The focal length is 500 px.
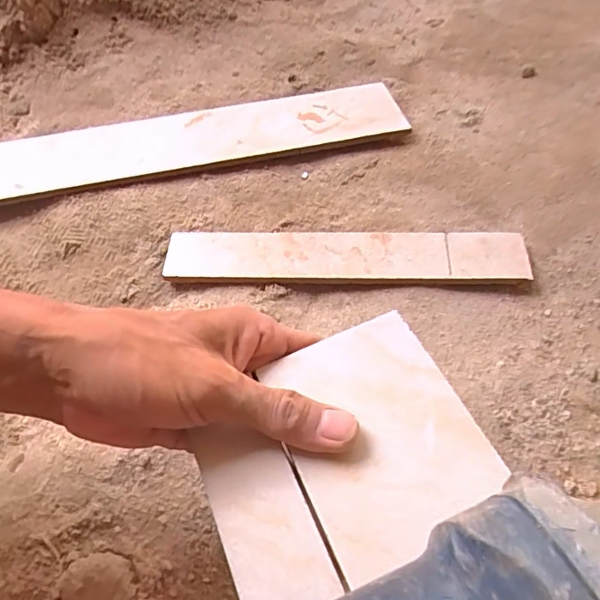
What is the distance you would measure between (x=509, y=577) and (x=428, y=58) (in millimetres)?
591

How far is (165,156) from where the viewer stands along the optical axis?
47.6 cm

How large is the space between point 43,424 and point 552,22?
28.64 inches

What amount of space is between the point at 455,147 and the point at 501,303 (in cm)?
18.5

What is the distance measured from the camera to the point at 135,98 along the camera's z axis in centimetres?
53.5

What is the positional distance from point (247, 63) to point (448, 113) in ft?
0.77

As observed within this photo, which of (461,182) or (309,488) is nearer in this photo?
(309,488)

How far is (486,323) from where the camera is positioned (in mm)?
356

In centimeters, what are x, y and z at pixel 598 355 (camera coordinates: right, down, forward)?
(20.5, 3.8, 34.0)

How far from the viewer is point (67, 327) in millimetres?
216

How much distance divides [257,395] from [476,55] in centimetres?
54.0

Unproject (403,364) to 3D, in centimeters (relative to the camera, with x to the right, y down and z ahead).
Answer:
(5.3, 3.3, 25.3)

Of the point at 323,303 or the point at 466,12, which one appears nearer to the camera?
the point at 323,303

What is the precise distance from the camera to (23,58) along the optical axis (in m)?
0.55

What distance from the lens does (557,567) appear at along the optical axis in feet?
0.39

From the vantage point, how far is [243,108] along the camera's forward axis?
0.50m

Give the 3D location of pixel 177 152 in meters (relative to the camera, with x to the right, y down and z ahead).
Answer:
(-0.118, -0.143, 0.478)

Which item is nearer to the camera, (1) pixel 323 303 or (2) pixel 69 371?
(2) pixel 69 371

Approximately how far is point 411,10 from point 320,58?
7.79 inches

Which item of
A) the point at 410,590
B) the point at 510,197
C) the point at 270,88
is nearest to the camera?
the point at 410,590

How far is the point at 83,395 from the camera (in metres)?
0.21

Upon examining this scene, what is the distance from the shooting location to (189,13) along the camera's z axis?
593mm

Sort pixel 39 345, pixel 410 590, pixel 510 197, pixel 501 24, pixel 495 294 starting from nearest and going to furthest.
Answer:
pixel 410 590
pixel 39 345
pixel 495 294
pixel 510 197
pixel 501 24
